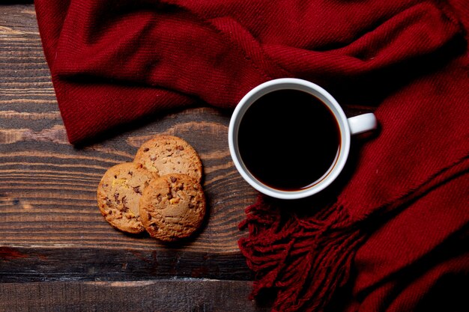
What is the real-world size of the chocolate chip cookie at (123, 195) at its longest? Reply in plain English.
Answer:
The estimated length of the chocolate chip cookie at (123, 195) is 5.4 centimeters.
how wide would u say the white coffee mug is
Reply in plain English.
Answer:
The width across the white coffee mug works out to 8.9 centimeters.
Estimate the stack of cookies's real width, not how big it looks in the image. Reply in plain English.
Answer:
Width-wise, the stack of cookies comes in at 8.7 centimeters.
